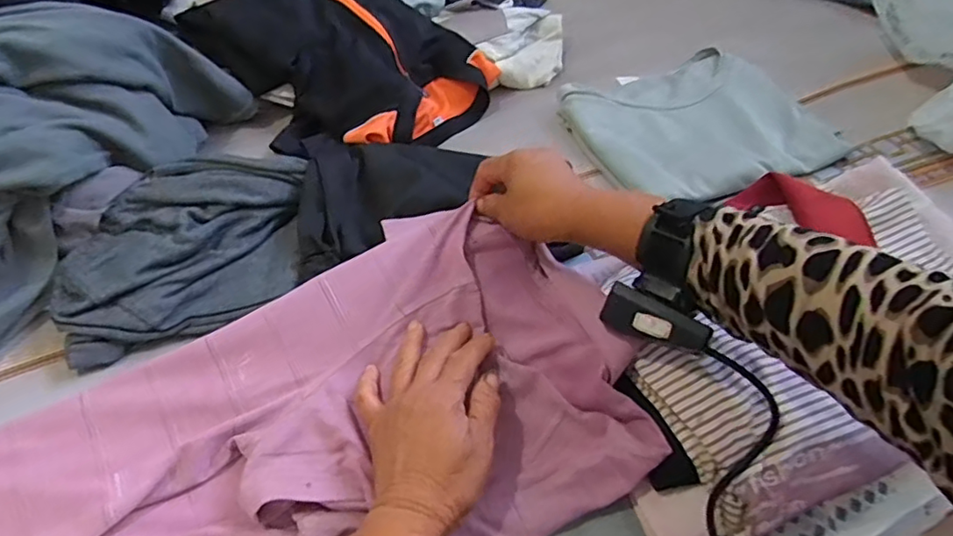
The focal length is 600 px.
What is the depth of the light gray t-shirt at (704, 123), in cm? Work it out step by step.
Edges: (560, 97), (849, 149)
Physical size: about 33.3 cm
Apparent size = sqrt((849 - 560)^2 + (149 - 97)^2) = 294 px
Depth = focal length * physical size / apparent size = 600 * 33.3 / 294 = 68.0 cm
